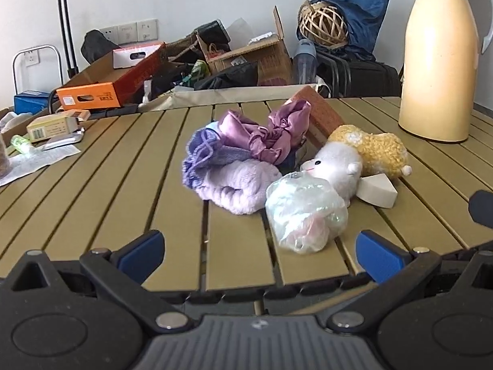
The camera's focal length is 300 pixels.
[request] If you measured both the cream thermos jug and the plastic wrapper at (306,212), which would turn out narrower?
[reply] the plastic wrapper
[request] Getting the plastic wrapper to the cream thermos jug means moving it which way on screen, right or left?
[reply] right
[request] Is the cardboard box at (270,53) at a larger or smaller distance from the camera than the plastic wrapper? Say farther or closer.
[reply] farther
